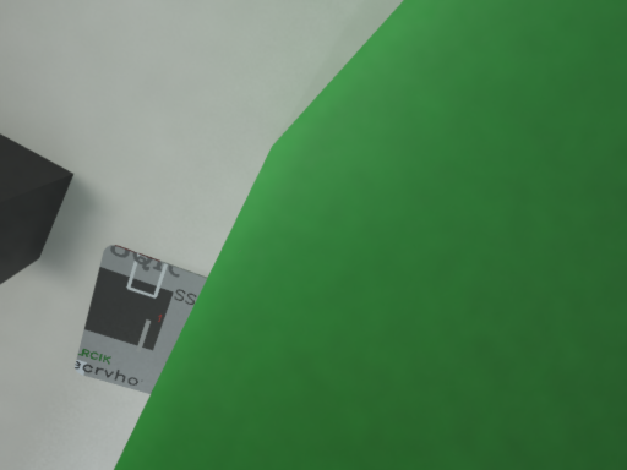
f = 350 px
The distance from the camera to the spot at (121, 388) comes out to 13 centimetres.
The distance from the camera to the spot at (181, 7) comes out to 8 centimetres.
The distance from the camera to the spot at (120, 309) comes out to 11 centimetres.
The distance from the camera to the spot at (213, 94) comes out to 9 centimetres.
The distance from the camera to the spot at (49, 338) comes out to 12 centimetres.
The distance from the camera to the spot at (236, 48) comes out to 9 centimetres.
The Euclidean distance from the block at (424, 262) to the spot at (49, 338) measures 15 centimetres.
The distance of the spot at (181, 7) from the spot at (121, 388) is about 12 centimetres.
